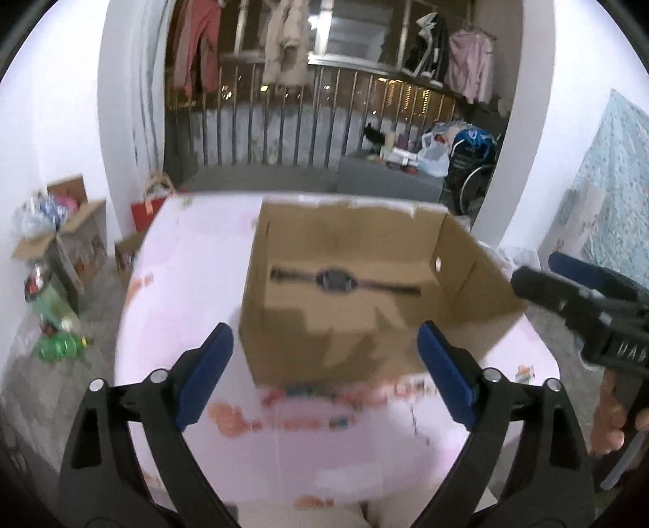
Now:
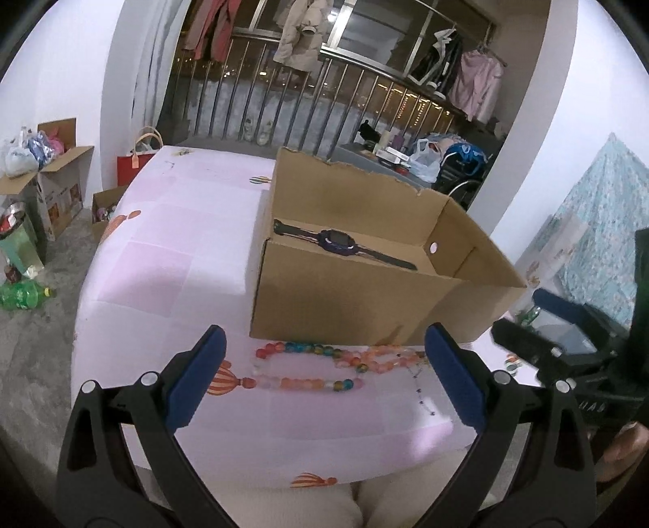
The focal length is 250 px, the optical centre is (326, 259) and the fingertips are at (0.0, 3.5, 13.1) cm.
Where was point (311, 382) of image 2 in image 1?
[310, 421]
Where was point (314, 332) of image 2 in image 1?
[314, 374]
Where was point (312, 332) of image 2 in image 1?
[312, 375]
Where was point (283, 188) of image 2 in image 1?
[275, 238]
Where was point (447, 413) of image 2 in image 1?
[441, 440]
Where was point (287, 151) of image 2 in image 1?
[270, 206]
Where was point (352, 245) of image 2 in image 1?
[350, 281]
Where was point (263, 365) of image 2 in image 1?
[269, 410]
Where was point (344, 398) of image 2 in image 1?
[341, 433]
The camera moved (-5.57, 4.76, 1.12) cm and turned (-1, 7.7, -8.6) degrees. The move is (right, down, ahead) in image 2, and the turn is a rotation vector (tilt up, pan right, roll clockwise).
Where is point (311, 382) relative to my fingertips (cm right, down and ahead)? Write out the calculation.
In image 1: (310, 421)
Lens distortion: too large to triangulate
Estimated depth ≈ 20.1 cm
Right of the camera ≈ -1.3 cm
Down from the camera ≈ 10.9 cm
Offset = (right, down, depth) - fingertips = (-1.3, 10.9, 20.1) - (0.0, 3.5, 13.1) = (-1.3, 7.4, 7.0) cm
Between the fingers? no
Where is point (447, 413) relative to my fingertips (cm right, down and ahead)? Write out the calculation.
In image 1: (441, 440)
Lens distortion: noticeable, but triangulation still works here
Without the rotation = (441, 440) rotated by (1, -7.7, 8.6) degrees = (376, 438)
Parallax in x = 376 - 447 = -71 px
Pixels from centre = 376 - 326 = 50 px
Depth = (focal length × move right - pixels from centre × move ahead) / parallax = (250 × (-5.57) - 50 × 1.12) / (-71) = (-1392.5 - 56) / (-71) = -1448.5 / (-71) = 20.4 cm
Right of the camera ≈ 12.8 cm
Down from the camera ≈ 16.3 cm
Offset = (right, down, depth) - fingertips = (12.8, 16.3, 20.4) - (0.0, 3.5, 13.1) = (12.8, 12.8, 7.3) cm
Between the fingers? no
